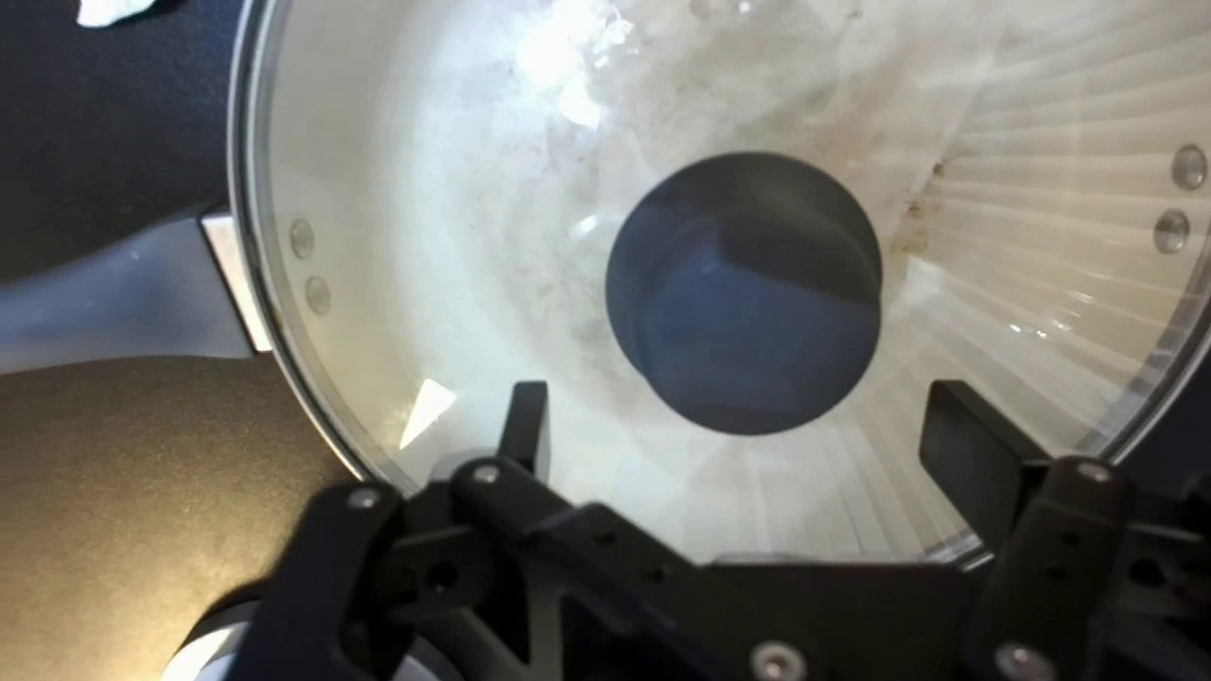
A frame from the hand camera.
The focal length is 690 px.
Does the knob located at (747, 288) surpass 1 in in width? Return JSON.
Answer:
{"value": true}
